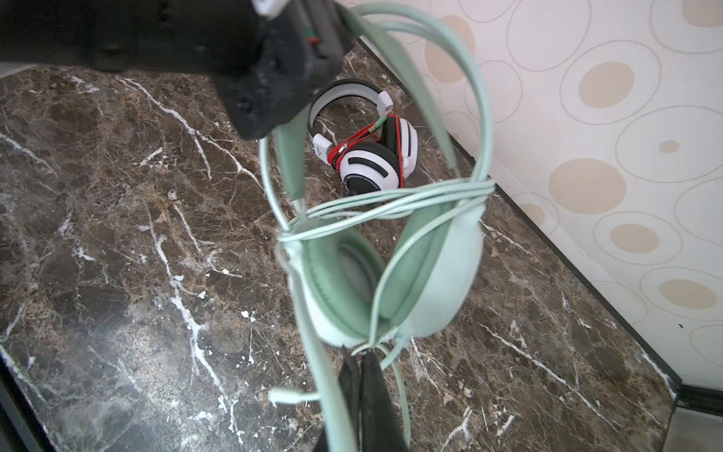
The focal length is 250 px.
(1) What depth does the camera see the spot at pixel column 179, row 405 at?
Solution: The spot at pixel column 179, row 405 appears at a camera distance of 12.1 inches.
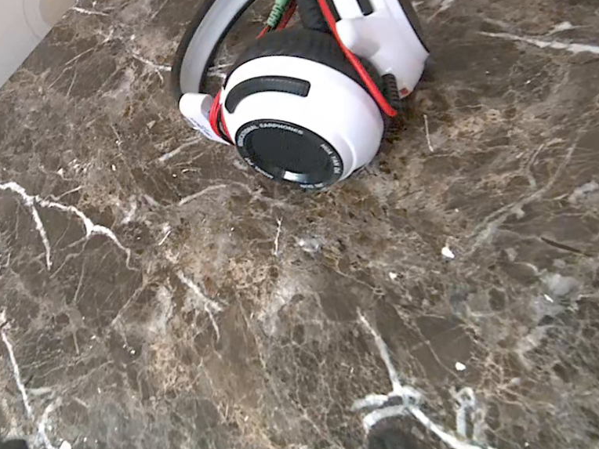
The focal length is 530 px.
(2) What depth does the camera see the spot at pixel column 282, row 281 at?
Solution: The spot at pixel column 282, row 281 appears at a camera distance of 13.4 inches.
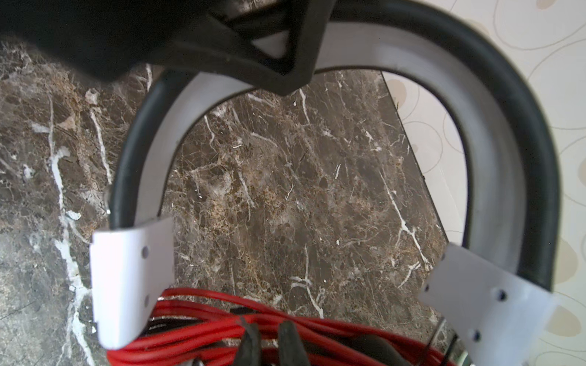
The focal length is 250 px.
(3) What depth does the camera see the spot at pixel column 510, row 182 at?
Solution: The spot at pixel column 510, row 182 appears at a camera distance of 3.9 inches.
